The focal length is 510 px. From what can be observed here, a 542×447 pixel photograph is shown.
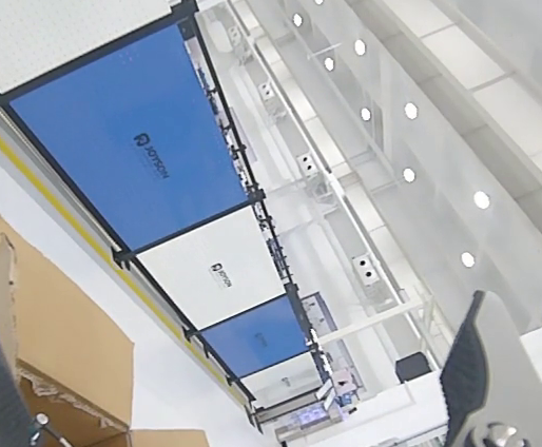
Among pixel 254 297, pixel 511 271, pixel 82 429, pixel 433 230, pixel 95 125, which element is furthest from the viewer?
pixel 433 230

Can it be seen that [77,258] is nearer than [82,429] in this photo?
No

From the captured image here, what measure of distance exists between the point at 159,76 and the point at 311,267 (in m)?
5.353

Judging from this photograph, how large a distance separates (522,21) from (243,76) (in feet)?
13.080

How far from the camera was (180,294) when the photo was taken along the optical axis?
14.158 ft

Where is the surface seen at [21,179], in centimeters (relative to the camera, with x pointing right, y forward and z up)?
(-132.7, 259.6, 24.2)

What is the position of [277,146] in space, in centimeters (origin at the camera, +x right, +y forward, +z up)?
(10.9, 806.9, 120.2)

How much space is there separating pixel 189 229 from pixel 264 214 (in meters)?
0.588

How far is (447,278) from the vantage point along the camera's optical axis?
790.7cm

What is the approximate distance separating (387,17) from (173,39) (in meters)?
5.874

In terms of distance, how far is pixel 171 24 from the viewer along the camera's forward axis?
2564 millimetres

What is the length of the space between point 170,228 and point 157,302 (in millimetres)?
879

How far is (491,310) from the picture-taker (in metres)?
0.113

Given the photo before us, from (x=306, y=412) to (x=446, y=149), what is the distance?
415.1 centimetres

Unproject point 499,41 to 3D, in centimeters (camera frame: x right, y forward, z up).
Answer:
(283.8, 673.5, 226.6)

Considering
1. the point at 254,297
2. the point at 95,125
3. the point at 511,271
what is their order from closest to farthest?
the point at 95,125
the point at 254,297
the point at 511,271

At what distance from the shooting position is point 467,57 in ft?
22.527

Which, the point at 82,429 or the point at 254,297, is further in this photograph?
the point at 254,297

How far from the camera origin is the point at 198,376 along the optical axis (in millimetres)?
4618

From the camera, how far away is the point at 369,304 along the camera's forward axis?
7705mm

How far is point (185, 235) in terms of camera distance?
376.2 centimetres

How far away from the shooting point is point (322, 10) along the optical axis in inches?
342.62

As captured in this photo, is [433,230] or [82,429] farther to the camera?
[433,230]
